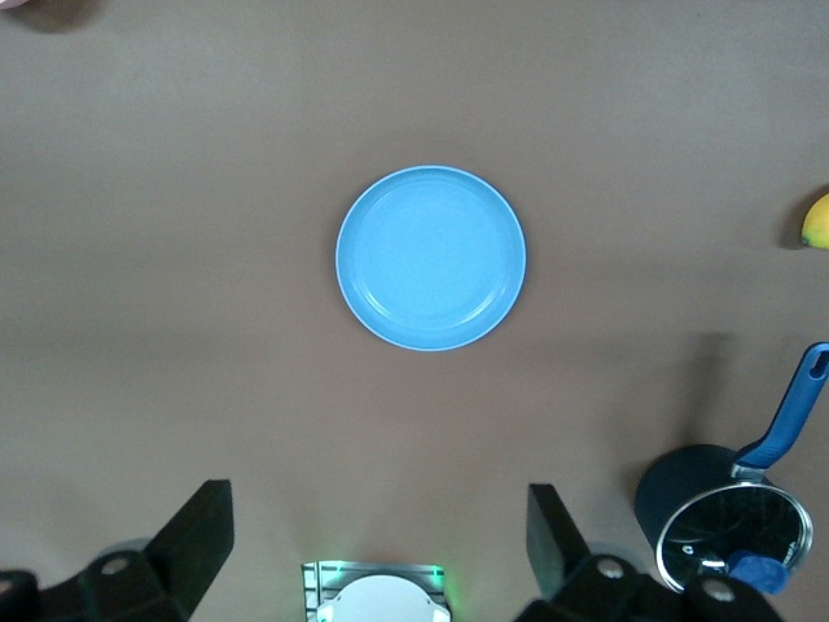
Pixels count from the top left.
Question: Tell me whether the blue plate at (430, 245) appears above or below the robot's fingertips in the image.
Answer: The blue plate at (430, 245) appears above the robot's fingertips in the image.

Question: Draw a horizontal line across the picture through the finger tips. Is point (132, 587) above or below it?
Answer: In the picture, point (132, 587) is below the finger tips.

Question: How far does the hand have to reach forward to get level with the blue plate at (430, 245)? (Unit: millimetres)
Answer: 385 millimetres from the fingertips.

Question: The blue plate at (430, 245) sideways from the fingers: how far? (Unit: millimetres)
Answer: 28 millimetres right, approximately.

